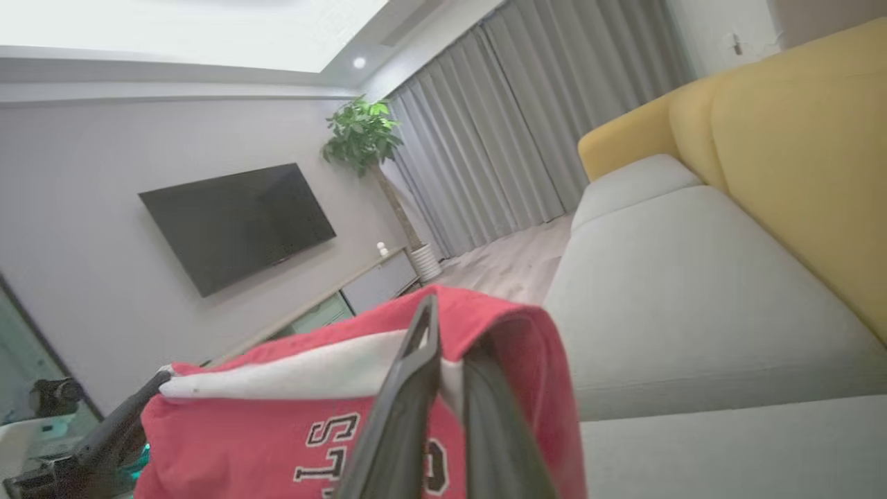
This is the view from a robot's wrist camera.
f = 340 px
1. Give an estimate of the distance between the leafy potted plant and the ceiling spotlight. In meters, please. Reply in plain English.
~0.95 m
2. Could you tell me the width of the dark television in meters? Reply in plain English.
Somewhere near 0.73 m.
3. How do the dark television and the leafy potted plant compare, which is closer to the camera? Reply in plain English.
That would be the dark television.
